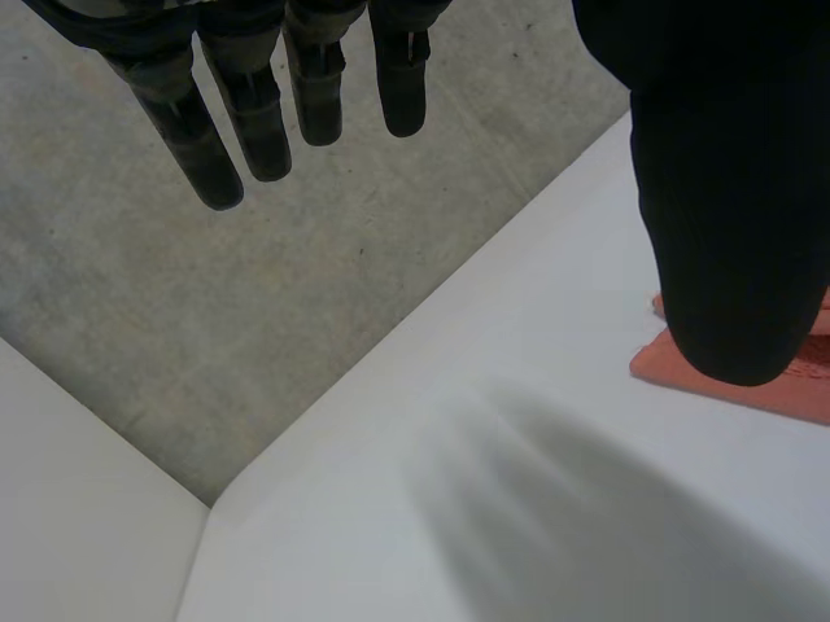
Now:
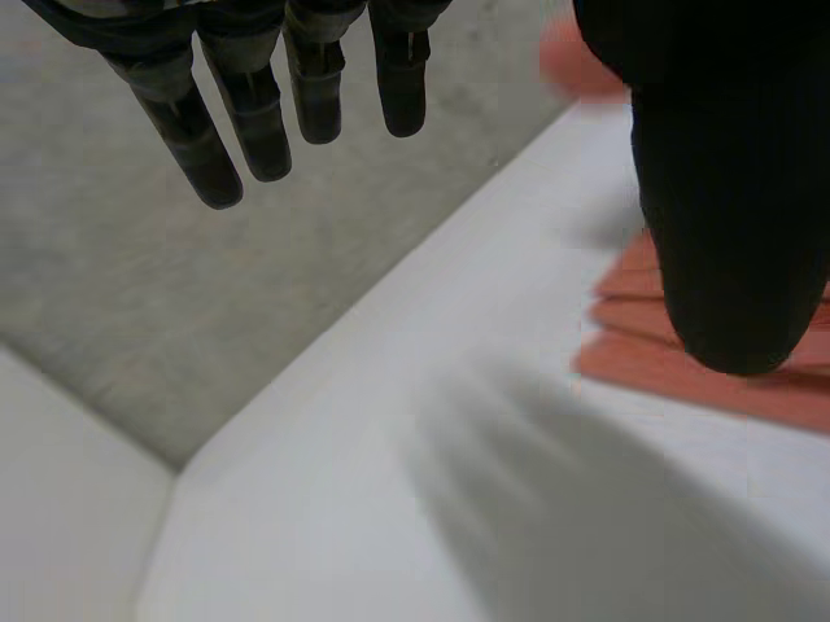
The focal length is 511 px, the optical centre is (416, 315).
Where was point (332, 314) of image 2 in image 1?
[371, 338]
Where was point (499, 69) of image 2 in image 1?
[541, 88]
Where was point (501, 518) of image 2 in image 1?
[602, 543]
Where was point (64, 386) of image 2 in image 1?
[96, 412]
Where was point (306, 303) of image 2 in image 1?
[344, 327]
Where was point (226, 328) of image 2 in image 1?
[262, 353]
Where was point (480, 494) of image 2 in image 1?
[569, 516]
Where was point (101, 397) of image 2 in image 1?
[133, 424]
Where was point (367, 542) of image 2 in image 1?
[432, 575]
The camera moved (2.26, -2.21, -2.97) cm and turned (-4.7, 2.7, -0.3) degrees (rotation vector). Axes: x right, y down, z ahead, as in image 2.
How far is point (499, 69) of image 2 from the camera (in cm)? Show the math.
In image 1: (541, 88)
Lens distortion: small
Without the rotation = (541, 88) rotated by (4.7, -2.7, 0.3) degrees = (522, 39)
Disparity in y = 39 − 69 = -30 px
Pixels from centre = 39 − 315 = -276 px
Depth = (focal length × move down − pixels from centre × move ahead) ÷ disparity = (511 × (-2.21) − (-276) × (-2.97)) ÷ (-30) = (-1129.31 − 819.72) ÷ (-30) = -1949.03 ÷ (-30) = 65.0 cm
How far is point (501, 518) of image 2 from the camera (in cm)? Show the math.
In image 1: (602, 543)
Lens distortion: small
Without the rotation = (602, 543) rotated by (4.7, -2.7, 0.3) degrees = (569, 492)
Disparity in x = 569 − 501 = 68 px
Pixels from centre = 569 − 416 = 153 px
Depth = (focal length × move right − pixels from centre × move ahead) ÷ disparity = (511 × 2.26 − 153 × (-2.97)) ÷ 68 = (1154.86 − (-454.41)) ÷ 68 = 1609.27 ÷ 68 = 23.7 cm
